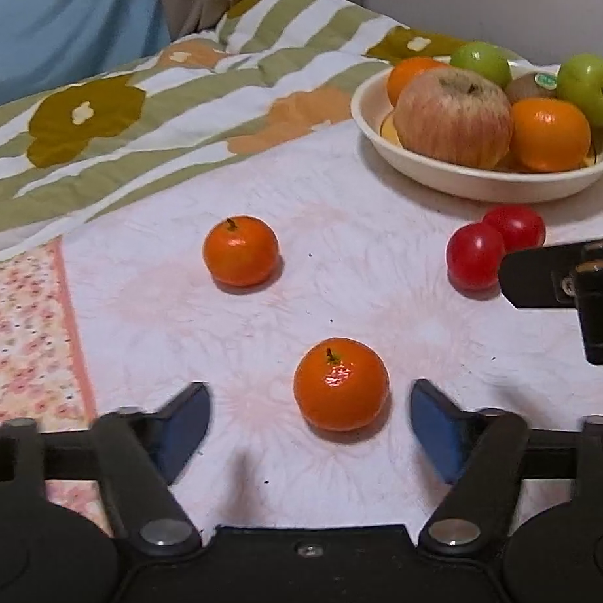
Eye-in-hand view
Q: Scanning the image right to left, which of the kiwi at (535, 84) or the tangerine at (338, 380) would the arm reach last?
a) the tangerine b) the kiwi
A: a)
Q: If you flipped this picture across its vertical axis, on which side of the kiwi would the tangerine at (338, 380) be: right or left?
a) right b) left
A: a)
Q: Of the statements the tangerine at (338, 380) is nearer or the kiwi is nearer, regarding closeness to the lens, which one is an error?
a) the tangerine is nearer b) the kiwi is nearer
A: b)
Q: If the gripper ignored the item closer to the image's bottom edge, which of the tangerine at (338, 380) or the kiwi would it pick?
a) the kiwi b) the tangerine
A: a)
